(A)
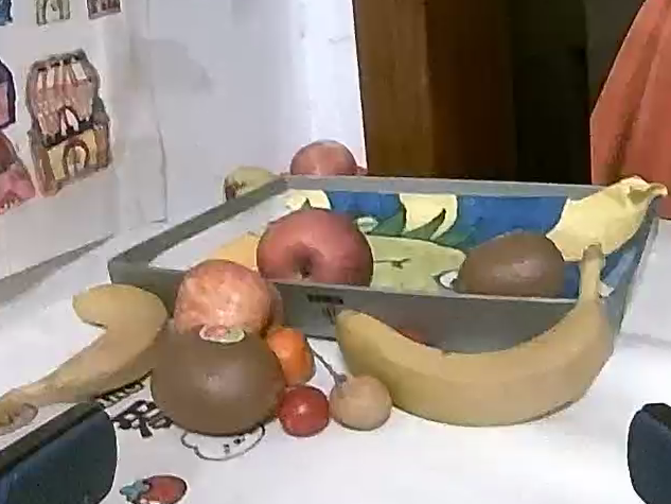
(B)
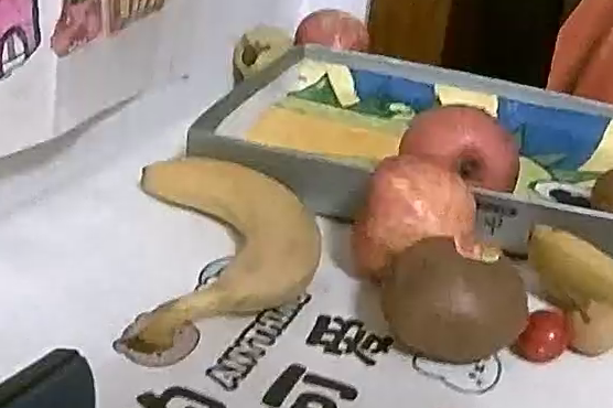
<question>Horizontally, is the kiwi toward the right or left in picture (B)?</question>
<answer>right</answer>
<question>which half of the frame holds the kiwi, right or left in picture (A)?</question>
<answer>left</answer>
